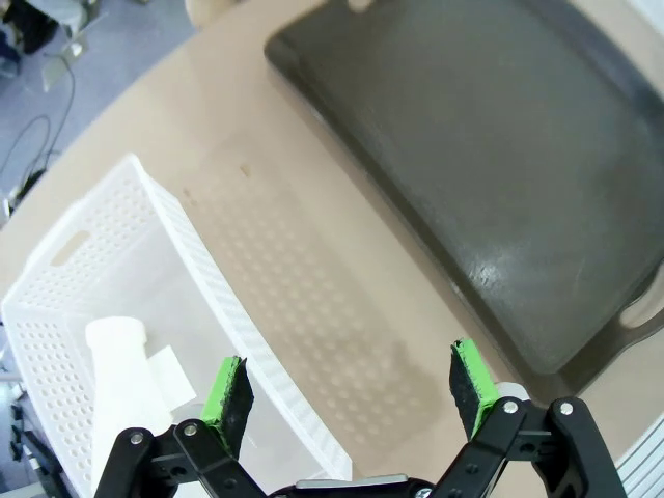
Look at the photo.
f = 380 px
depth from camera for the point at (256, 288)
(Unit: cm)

Around 29.6 cm

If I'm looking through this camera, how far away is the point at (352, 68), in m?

Around 0.311 m

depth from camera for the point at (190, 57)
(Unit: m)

Around 0.346 m

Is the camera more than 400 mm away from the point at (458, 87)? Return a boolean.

False

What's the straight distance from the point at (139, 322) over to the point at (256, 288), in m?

Around 0.105 m

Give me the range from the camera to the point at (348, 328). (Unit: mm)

Around 282 mm

